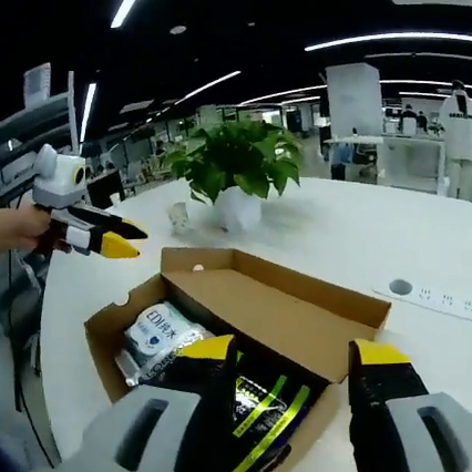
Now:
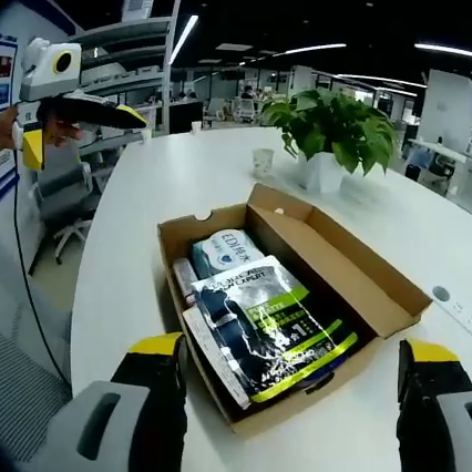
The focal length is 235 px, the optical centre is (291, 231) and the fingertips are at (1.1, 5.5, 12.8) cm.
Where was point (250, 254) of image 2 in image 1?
[176, 327]
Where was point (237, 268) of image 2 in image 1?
[166, 348]
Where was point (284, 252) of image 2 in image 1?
[206, 315]
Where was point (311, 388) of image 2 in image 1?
[270, 465]
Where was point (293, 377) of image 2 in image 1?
[246, 460]
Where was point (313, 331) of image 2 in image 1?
[258, 398]
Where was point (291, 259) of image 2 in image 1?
[215, 322]
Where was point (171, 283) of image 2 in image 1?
[113, 379]
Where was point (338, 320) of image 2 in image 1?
[282, 377]
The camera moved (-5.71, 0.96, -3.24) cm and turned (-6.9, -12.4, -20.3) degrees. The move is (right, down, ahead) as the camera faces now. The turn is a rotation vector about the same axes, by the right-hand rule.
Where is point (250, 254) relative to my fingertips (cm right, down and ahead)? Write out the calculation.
Same point in image 1: (176, 327)
Lens distortion: too large to triangulate
Depth ≈ 31.6 cm
Right of the camera = (x − centre x) × depth / focal length = (250 − 291) × 31.6 / 235 = -5.5 cm
Down from the camera = (y − centre y) × depth / focal length = (254 − 231) × 31.6 / 235 = 3.1 cm
From the fingertips = (right, down, depth) − fingertips = (-5.5, 3.1, 31.6) − (1.1, 5.5, 12.8) = (-6.6, -2.4, 18.8) cm
Between the fingers? no
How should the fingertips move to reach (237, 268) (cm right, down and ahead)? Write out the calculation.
Same point in image 1: (166, 348)
Lens distortion: too large to triangulate
Depth ≈ 28.4 cm
Right of the camera ≈ -6.7 cm
Down from the camera ≈ 4.7 cm
From the fingertips = (right, down, depth) − fingertips = (-6.7, 4.7, 28.4) − (1.1, 5.5, 12.8) = (-7.8, -0.8, 15.6) cm
Between the fingers? no
